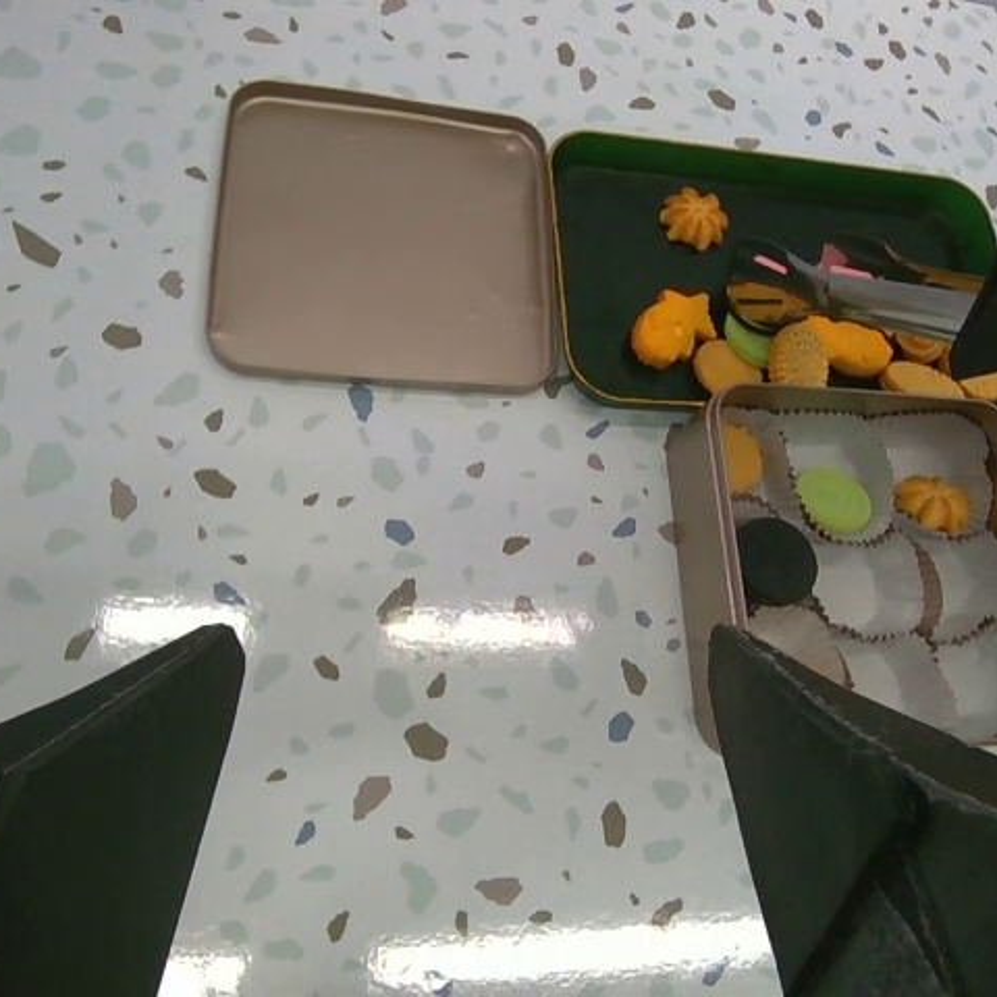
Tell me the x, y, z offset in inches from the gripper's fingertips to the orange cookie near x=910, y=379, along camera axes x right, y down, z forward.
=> (9.7, -3.9, 13.2)
